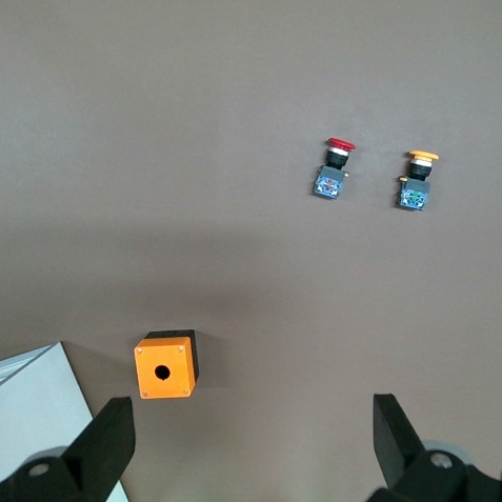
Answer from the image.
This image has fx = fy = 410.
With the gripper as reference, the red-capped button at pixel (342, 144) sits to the right.
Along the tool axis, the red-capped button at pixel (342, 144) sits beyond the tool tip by 40.1 centimeters.
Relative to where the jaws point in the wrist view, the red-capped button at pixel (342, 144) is 16.1 centimeters up.
